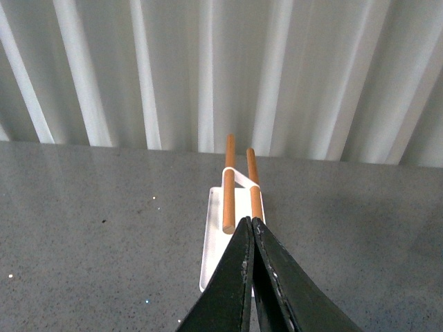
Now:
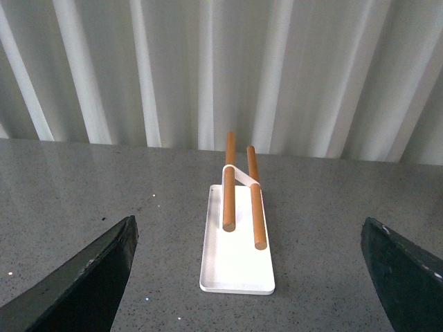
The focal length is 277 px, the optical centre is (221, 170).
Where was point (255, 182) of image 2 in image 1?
[254, 185]
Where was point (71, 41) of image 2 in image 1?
[72, 44]
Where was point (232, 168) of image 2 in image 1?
[231, 170]
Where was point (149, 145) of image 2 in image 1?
[149, 148]
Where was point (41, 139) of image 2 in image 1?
[41, 141]
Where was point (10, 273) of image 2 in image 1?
[10, 276]
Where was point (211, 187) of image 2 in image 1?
[211, 189]
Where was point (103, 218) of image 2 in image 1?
[103, 221]
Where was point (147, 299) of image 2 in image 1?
[147, 301]
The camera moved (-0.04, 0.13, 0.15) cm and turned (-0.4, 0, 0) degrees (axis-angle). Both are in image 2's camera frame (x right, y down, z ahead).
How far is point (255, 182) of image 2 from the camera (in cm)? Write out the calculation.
In image 1: (254, 185)
Lens distortion: small
Corrected for the turn = (254, 185) rotated by (0.4, 0, 0) degrees = (254, 183)
Shift in x = 254 - 255 = -1 px, too small to triangulate
Depth ≈ 42.7 cm
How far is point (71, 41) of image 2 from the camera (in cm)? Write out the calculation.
In image 1: (72, 44)
Lens distortion: small
Corrected for the turn = (72, 44) rotated by (0.4, 0, 0) degrees = (72, 42)
Shift in x = 72 - 71 = 1 px, too small to triangulate
Depth ≈ 60.3 cm
